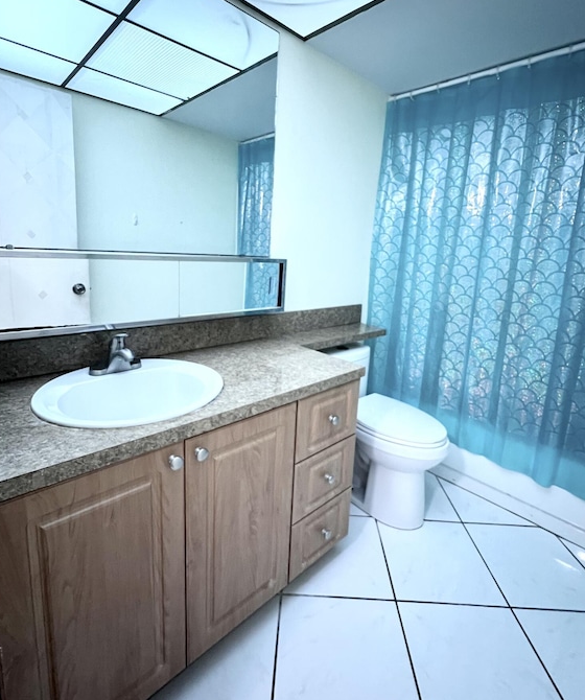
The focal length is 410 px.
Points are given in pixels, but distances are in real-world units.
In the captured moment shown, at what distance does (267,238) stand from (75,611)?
4.61 feet

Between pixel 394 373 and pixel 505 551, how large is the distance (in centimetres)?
97

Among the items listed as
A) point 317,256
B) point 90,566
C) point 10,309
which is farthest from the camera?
point 317,256

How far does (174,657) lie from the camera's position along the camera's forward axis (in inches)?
40.9

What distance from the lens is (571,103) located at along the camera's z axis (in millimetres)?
1561

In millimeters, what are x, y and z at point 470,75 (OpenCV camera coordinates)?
(792, -1214, 1821)

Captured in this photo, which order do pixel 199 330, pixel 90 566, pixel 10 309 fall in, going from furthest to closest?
pixel 199 330 → pixel 10 309 → pixel 90 566

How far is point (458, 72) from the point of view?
1826mm

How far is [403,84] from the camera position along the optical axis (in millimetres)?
2002

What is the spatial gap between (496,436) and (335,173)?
57.9 inches

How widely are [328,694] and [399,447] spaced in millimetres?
859

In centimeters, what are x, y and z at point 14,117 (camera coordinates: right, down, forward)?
(-70, -58, 105)

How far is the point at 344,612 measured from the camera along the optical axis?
4.50ft

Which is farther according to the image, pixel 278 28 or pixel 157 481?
pixel 278 28

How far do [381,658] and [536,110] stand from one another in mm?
2073

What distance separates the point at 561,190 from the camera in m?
1.60

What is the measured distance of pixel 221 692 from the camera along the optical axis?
3.67 feet

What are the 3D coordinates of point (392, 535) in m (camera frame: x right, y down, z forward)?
(0.44, 0.81, 1.77)

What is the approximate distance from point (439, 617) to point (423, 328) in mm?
1270

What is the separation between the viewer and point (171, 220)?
4.59 feet

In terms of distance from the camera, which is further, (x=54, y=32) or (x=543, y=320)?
(x=543, y=320)

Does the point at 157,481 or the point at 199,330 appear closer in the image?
the point at 157,481

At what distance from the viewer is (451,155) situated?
6.16ft
